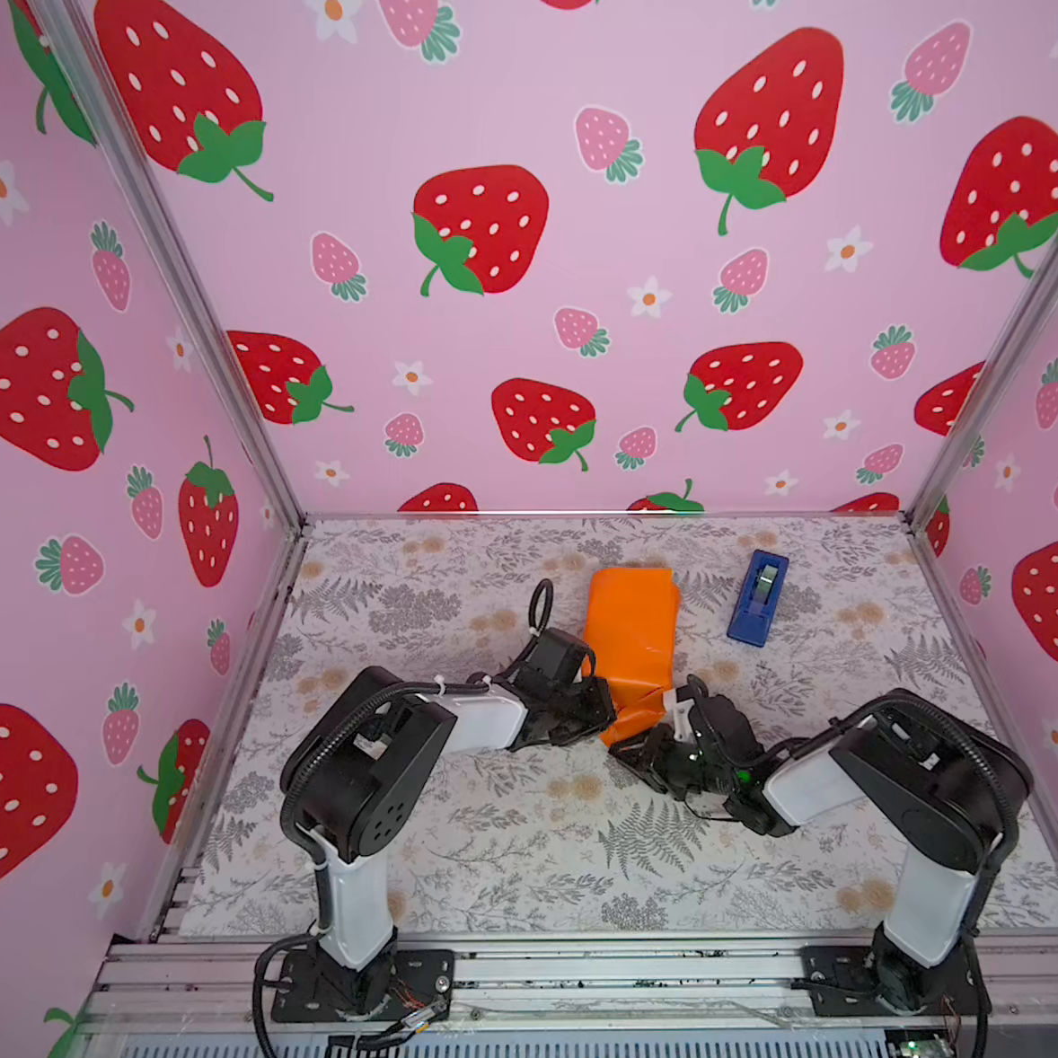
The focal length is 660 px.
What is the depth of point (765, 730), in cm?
96.1
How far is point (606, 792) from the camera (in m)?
0.908
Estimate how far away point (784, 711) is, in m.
0.986
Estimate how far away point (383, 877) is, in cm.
60.5
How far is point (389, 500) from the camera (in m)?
1.253
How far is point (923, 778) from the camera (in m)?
0.509
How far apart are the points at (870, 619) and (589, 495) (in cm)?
53.9
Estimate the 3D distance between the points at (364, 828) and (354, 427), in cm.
80.1
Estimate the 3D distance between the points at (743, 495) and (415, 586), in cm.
63.5
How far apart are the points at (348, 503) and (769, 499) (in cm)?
80.6
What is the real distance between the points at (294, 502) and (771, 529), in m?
0.900
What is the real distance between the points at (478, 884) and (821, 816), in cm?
46.1
